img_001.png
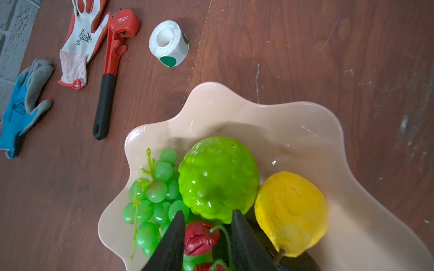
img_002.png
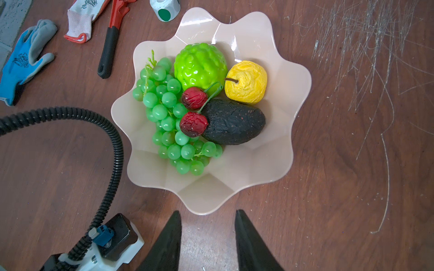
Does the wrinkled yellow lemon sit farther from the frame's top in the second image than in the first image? no
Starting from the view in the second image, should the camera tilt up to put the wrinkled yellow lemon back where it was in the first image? yes
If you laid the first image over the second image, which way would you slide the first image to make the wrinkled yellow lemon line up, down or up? up
